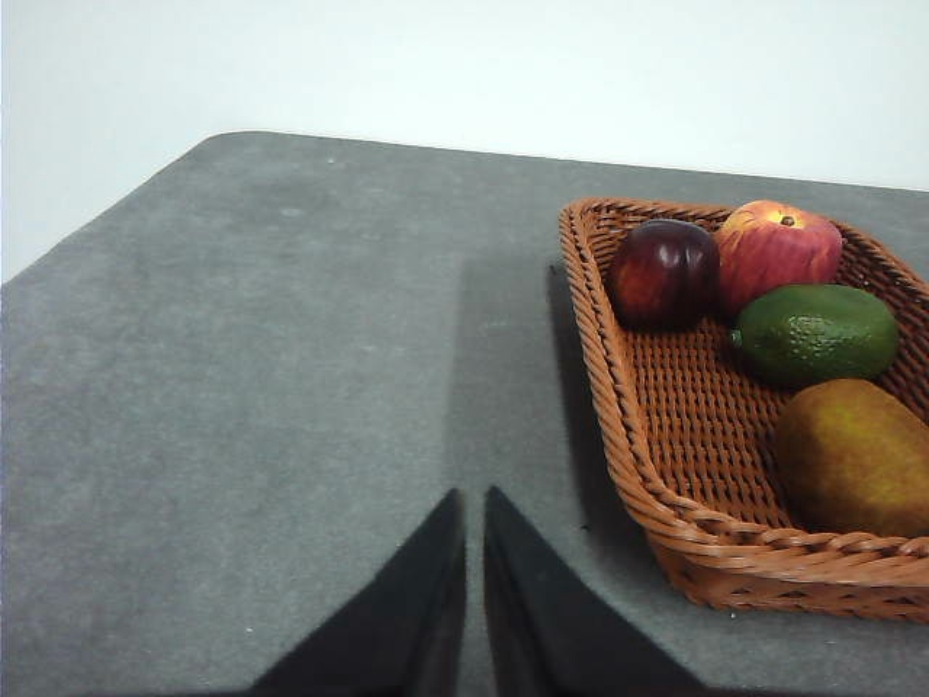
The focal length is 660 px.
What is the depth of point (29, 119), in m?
0.685
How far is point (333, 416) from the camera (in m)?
0.320
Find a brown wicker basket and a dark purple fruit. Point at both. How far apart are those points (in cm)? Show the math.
Brown wicker basket: pixel (685, 420), depth ~ 32.4 cm
Dark purple fruit: pixel (662, 276), depth ~ 36.3 cm
Offset across the image ~ 7.5 cm
Depth offset = 36.3 - 32.4 = 3.9 cm
Straight-line distance = sqrt(offset across the image**2 + depth offset**2) = sqrt(7.5**2 + 3.9**2) = 8.5 cm
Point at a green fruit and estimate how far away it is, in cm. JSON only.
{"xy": [801, 334], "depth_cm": 32.6}
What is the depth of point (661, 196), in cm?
63.8
